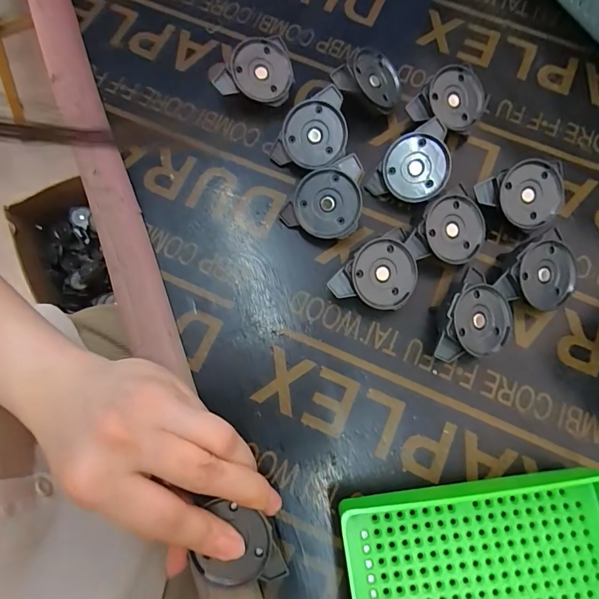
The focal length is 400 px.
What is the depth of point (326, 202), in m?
0.254
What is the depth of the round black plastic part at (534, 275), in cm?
25.1
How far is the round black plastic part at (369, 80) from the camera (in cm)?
28.3
